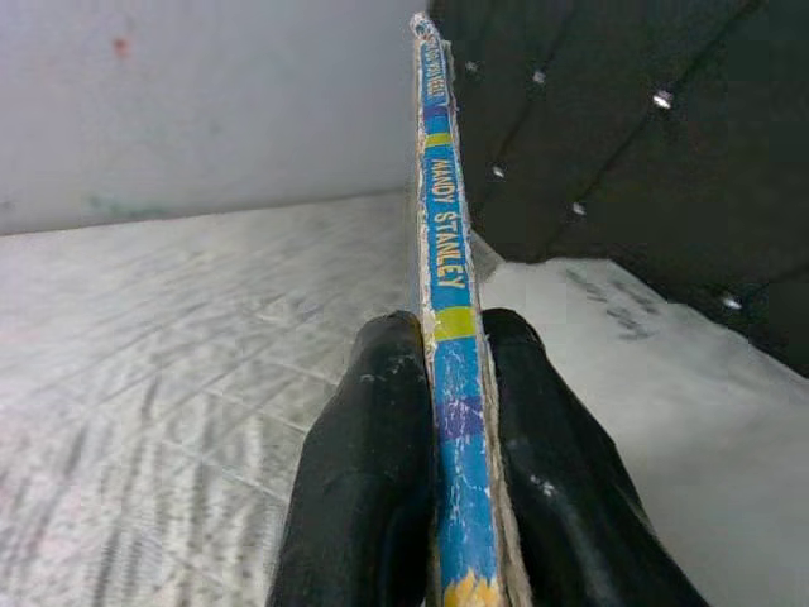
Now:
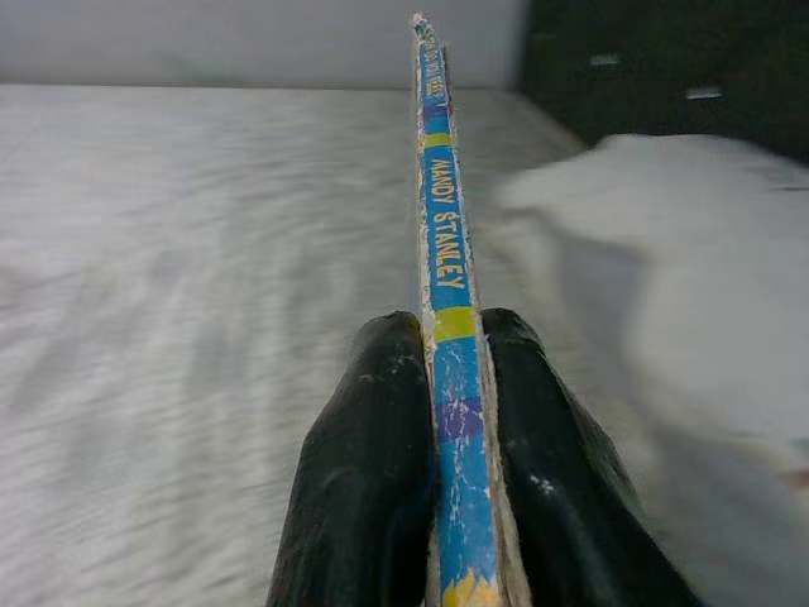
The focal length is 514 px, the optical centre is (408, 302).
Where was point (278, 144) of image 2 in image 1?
[204, 281]
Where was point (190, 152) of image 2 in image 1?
[115, 302]
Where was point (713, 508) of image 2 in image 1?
out of view
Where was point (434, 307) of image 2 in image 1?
on the gripper
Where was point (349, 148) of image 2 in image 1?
[273, 277]
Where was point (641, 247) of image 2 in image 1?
hidden
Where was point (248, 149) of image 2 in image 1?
[173, 291]
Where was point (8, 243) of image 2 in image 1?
out of view
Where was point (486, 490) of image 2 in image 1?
moved
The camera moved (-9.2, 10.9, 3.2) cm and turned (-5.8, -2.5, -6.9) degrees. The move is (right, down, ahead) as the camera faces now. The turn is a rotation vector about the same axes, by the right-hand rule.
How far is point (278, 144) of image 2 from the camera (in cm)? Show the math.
In image 1: (204, 281)
Lens distortion: small
Without the rotation = (204, 281) rotated by (5.8, 2.5, 6.9) degrees = (234, 206)
Disparity in y = 206 − 144 = 62 px
Pixels from centre = 206 − 302 = -96 px
Depth = (focal length × move down − pixels from centre × move ahead) ÷ disparity = (514 × 10.9 − (-96) × 3.2) ÷ 62 = (5602.6 − (-307.2)) ÷ 62 = 5909.8 ÷ 62 = 95.3 cm
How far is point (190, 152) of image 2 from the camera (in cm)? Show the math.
In image 1: (115, 302)
Lens distortion: small
Without the rotation = (115, 302) rotated by (5.8, 2.5, 6.9) degrees = (147, 217)
Disparity in y = 217 − 152 = 65 px
Pixels from centre = 217 − 302 = -85 px
Depth = (focal length × move down − pixels from centre × move ahead) ÷ disparity = (514 × 10.9 − (-85) × 3.2) ÷ 65 = (5602.6 − (-272)) ÷ 65 = 5874.6 ÷ 65 = 90.4 cm
